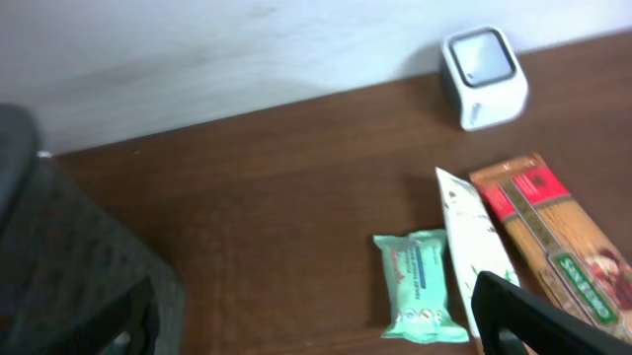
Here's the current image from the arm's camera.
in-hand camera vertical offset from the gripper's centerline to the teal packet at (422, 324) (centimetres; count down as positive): +20
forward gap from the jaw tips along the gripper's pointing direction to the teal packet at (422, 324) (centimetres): 16
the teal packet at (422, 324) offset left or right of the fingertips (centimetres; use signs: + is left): -11
